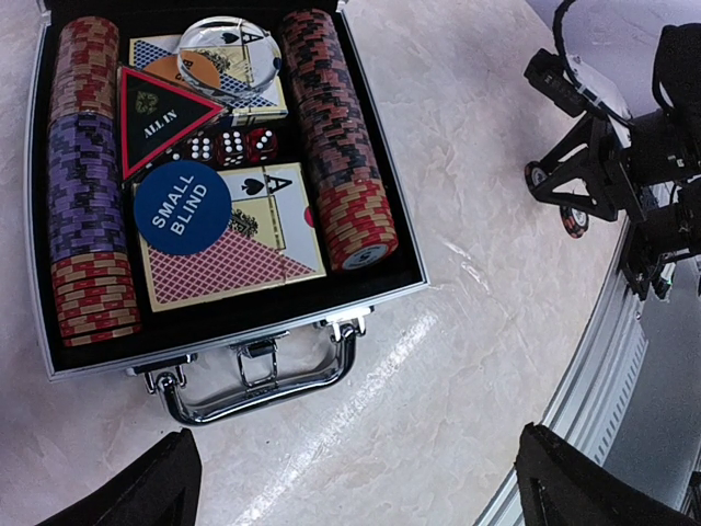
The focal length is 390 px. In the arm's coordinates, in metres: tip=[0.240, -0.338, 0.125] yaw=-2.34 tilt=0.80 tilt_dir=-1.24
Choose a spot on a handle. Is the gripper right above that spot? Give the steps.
Handle: pixel (256, 395)
Going straight down, the gripper lands at: (267, 406)
Gap right in the picture ≈ -0.006 m
Gap up in the picture ≈ 0.006 m
Picture right, in the arm's axes = (cos(yaw), sin(yaw)) = (cos(-2.34), sin(-2.34)) = (-0.696, -0.718)
Picture up, in the arm's axes = (-sin(yaw), cos(yaw)) = (0.718, -0.696)
Move = gap right × picture right + gap up × picture up = -0.006 × (-0.696, -0.718) + 0.006 × (0.718, -0.696) = (0.008, 0.000) m
New position = tip + move = (0.240, -0.338) + (0.008, 0.000) = (0.248, -0.338) m
Length of the move = √(0.008² + 0.000²) = 0.008 m
Lined up (within 0.02 m)? 0.008 < 0.02, so yes
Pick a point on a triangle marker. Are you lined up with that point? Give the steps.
Triangle marker: pixel (161, 112)
Going straight down, the gripper lands at: (267, 406)
Gap right in the picture ≈ -0.068 m
Gap up in the picture ≈ 0.140 m
Picture right, in the arm's axes = (cos(yaw), sin(yaw)) = (cos(-2.34), sin(-2.34)) = (-0.696, -0.718)
Picture up, in the arm's axes = (-sin(yaw), cos(yaw)) = (0.718, -0.696)
Move = gap right × picture right + gap up × picture up = -0.068 × (-0.696, -0.718) + 0.140 × (0.718, -0.696) = (0.148, -0.049) m
New position = tip + move = (0.240, -0.338) + (0.148, -0.049) = (0.388, -0.387) m
Length of the move = √(0.148² + (-0.049)²) = 0.156 m
Lined up (within 0.02 m)? 0.156 ≥ 0.02, so no
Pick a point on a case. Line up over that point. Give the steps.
Case: pixel (246, 323)
Going straight down, the gripper lands at: (267, 406)
Gap right in the picture ≈ -0.014 m
Gap up in the picture ≈ 0.042 m
Picture right, in the arm's axes = (cos(yaw), sin(yaw)) = (cos(-2.34), sin(-2.34)) = (-0.696, -0.718)
Picture up, in the arm's axes = (-sin(yaw), cos(yaw)) = (0.718, -0.696)
Move = gap right × picture right + gap up × picture up = -0.014 × (-0.696, -0.718) + 0.042 × (0.718, -0.696) = (0.040, -0.019) m
New position = tip + move = (0.240, -0.338) + (0.040, -0.019) = (0.280, -0.357) m
Length of the move = √(0.040² + (-0.019)²) = 0.044 m
Lined up before the move (within 0.02 m)? 0.044 ≥ 0.02, so no
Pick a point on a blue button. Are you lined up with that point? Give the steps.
Blue button: pixel (183, 197)
Going straight down, the gripper lands at: (267, 406)
Gap right in the picture ≈ -0.049 m
Gap up in the picture ≈ 0.100 m
Picture right, in the arm's axes = (cos(yaw), sin(yaw)) = (cos(-2.34), sin(-2.34)) = (-0.696, -0.718)
Picture up, in the arm's axes = (-sin(yaw), cos(yaw)) = (0.718, -0.696)
Move = gap right × picture right + gap up × picture up = -0.049 × (-0.696, -0.718) + 0.100 × (0.718, -0.696) = (0.106, -0.034) m
New position = tip + move = (0.240, -0.338) + (0.106, -0.034) = (0.346, -0.372) m
Length of the move = √(0.106² + (-0.034)²) = 0.111 m
Lined up (within 0.02 m)? 0.111 ≥ 0.02, so no
